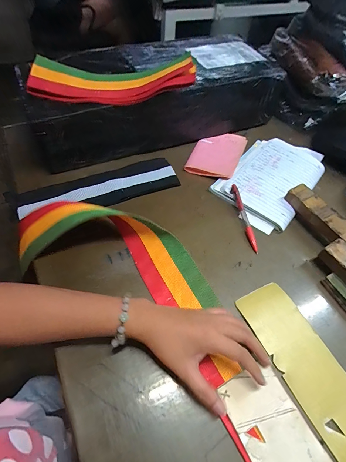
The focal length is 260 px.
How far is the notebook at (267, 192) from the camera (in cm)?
51.3
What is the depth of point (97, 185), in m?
0.479
